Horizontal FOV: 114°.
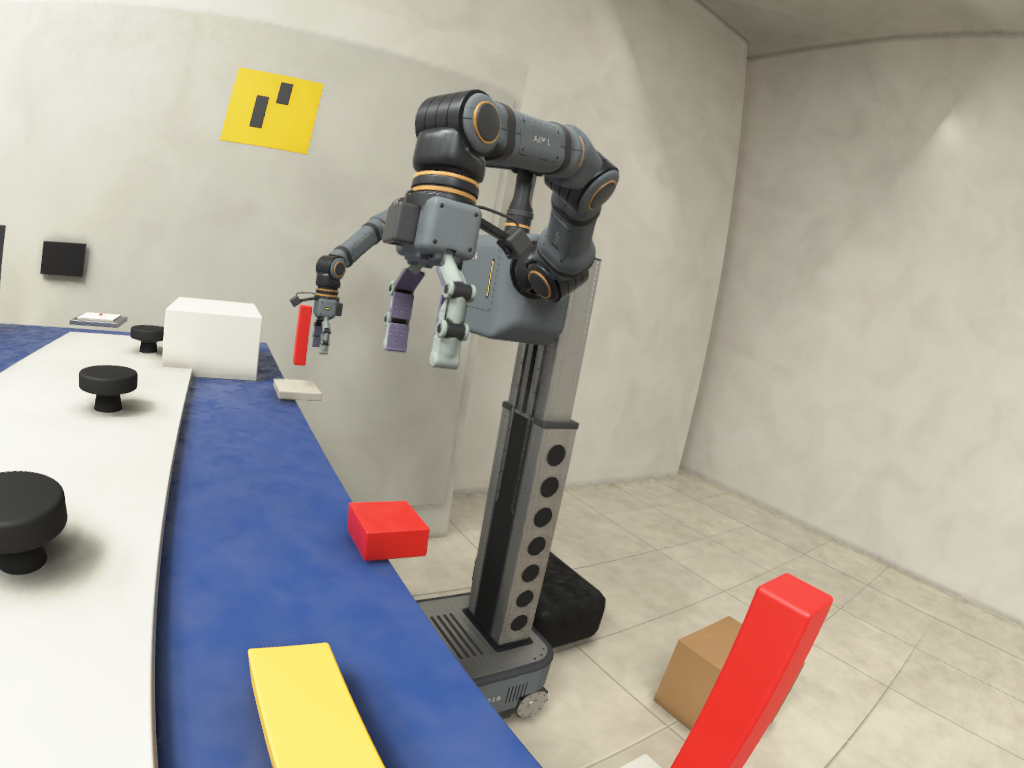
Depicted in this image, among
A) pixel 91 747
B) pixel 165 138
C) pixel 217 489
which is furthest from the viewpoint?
pixel 165 138

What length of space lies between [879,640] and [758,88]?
442.1 centimetres

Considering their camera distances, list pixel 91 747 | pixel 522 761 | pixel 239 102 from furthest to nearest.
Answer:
pixel 239 102
pixel 522 761
pixel 91 747

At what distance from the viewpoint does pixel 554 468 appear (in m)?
1.287

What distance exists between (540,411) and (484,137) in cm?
88.6

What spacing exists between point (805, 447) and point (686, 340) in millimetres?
1264

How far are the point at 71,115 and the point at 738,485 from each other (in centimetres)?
480.1

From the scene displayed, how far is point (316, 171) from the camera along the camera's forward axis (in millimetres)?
1766

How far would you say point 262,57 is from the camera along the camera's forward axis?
59.88 inches

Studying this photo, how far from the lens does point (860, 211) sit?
10.134 ft

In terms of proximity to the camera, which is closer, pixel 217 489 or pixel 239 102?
pixel 217 489

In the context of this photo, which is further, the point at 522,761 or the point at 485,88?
the point at 485,88

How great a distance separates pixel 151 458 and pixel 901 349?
3911 millimetres

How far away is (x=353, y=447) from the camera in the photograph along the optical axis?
83.51 inches

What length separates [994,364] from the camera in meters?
2.255

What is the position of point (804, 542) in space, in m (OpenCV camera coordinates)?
(2.036, 1.103, 3.073)

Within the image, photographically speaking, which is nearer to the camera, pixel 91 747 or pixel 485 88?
pixel 91 747

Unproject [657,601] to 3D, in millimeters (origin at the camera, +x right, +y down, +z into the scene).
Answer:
(675, 1010, 2182)

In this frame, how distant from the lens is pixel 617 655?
1748 mm

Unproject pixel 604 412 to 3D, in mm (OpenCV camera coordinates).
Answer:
(650, 200, 3575)

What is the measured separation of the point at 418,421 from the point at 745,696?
2176mm

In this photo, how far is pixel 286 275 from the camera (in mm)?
1810

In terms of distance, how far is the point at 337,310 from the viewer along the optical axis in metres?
1.330
